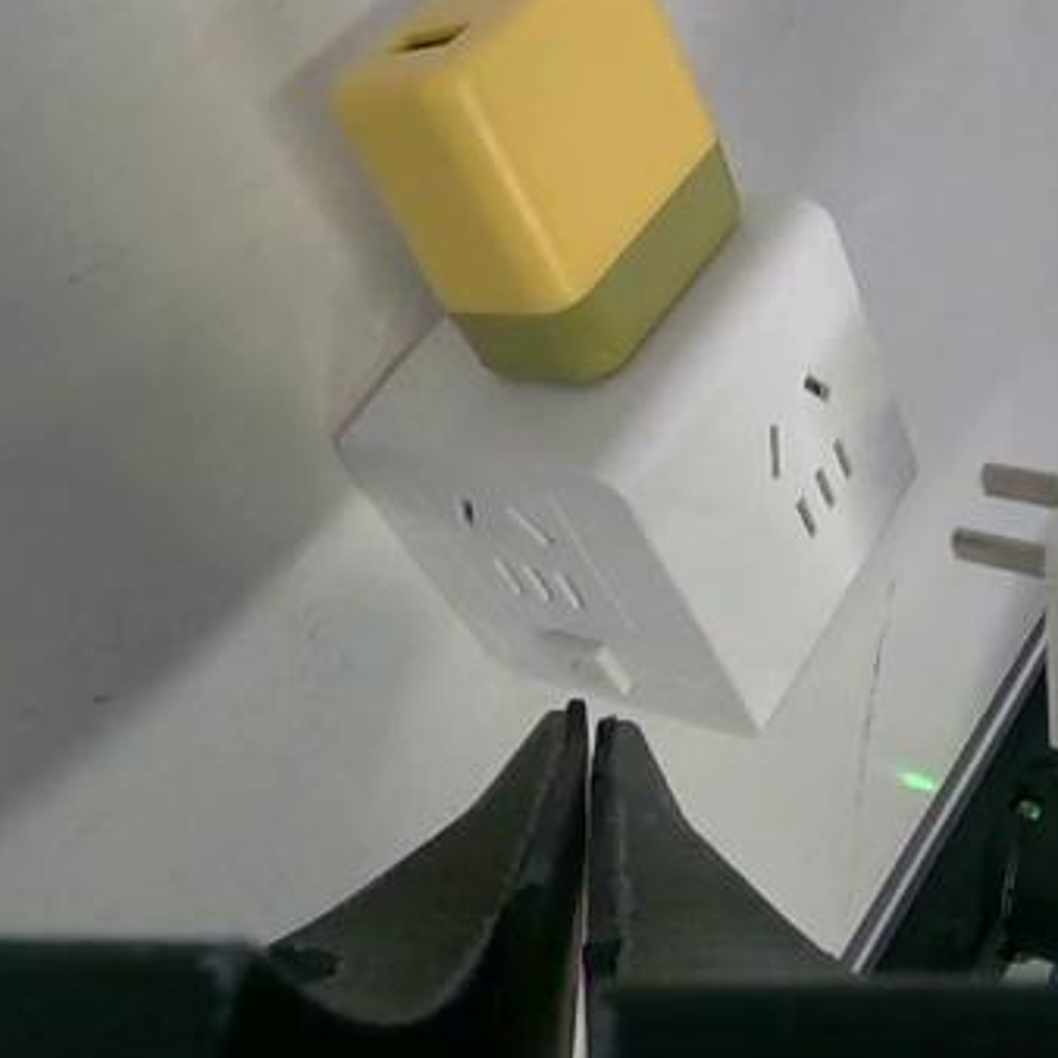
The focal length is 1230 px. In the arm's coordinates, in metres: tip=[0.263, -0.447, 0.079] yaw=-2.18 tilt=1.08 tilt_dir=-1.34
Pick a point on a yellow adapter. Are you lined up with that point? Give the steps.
Yellow adapter: pixel (530, 126)
Going straight down, the gripper lands at: (282, 665)
Error right in the image ≈ -0.002 m
Error up in the image ≈ 0.072 m
Image right, in the arm's axes = (cos(yaw), sin(yaw)) = (cos(-2.18), sin(-2.18)) = (-0.572, -0.820)
Image up, in the arm's axes = (-sin(yaw), cos(yaw)) = (0.820, -0.572)
Move = error right × image right + error up × image up = -0.002 × (-0.572, -0.820) + 0.072 × (0.820, -0.572) = (0.060, -0.040) m
Target = tip + move = (0.263, -0.447) + (0.060, -0.040) = (0.323, -0.487) m
Length of the move = √(0.060² + (-0.040)²) = 0.072 m
Lined up (within 0.02 m)? 0.072 ≥ 0.02, so no
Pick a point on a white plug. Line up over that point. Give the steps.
White plug: pixel (655, 533)
Going straight down, the gripper lands at: (282, 665)
Error right in the image ≈ 0.015 m
Error up in the image ≈ 0.024 m
Image right, in the arm's axes = (cos(yaw), sin(yaw)) = (cos(-2.18), sin(-2.18)) = (-0.572, -0.820)
Image up, in the arm's axes = (-sin(yaw), cos(yaw)) = (0.820, -0.572)
Move = error right × image right + error up × image up = 0.015 × (-0.572, -0.820) + 0.024 × (0.820, -0.572) = (0.011, -0.026) m
Target = tip + move = (0.263, -0.447) + (0.011, -0.026) = (0.274, -0.473) m
Length of the move = √(0.011² + (-0.026)²) = 0.028 m
Already lined up (within 0.02 m)? 0.028 ≥ 0.02, so no
